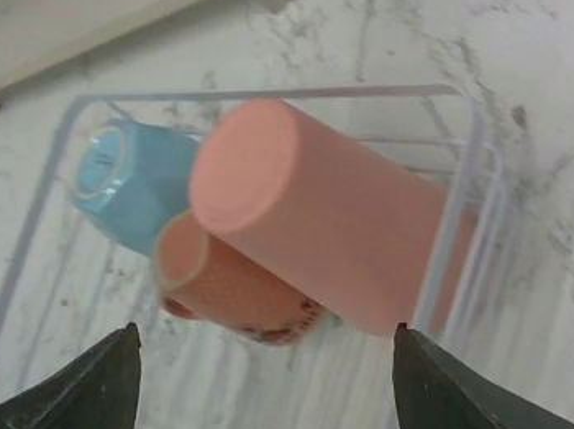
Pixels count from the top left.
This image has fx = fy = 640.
<question>By how much, and which way, is the cups @ (327,221) off to the side of the gripper?</question>
<answer>0.024 m to the right.</answer>
<question>Along the approach axis only, how far from the fingertips to the cups @ (327,221)?</question>
<answer>About 0.096 m.</answer>
